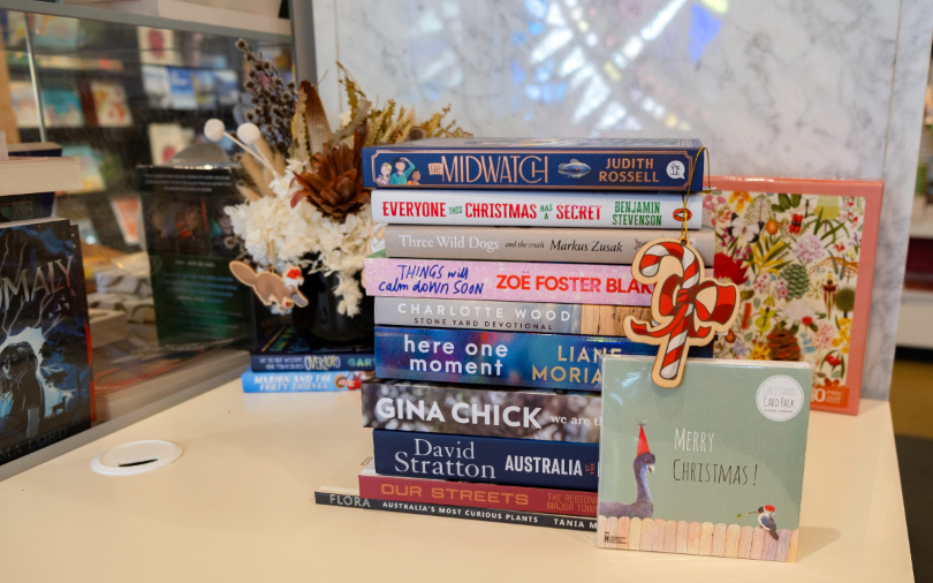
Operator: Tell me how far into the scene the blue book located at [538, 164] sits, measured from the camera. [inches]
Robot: ~22.4 inches
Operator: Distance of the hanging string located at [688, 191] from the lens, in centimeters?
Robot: ~56.1 centimeters
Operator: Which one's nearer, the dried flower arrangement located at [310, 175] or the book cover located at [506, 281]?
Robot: the book cover
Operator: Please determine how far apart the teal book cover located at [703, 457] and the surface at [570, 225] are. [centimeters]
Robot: ~16.3 centimeters
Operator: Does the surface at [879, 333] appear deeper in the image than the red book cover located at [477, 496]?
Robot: yes
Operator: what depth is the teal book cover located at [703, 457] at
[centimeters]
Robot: ~54.7 centimeters
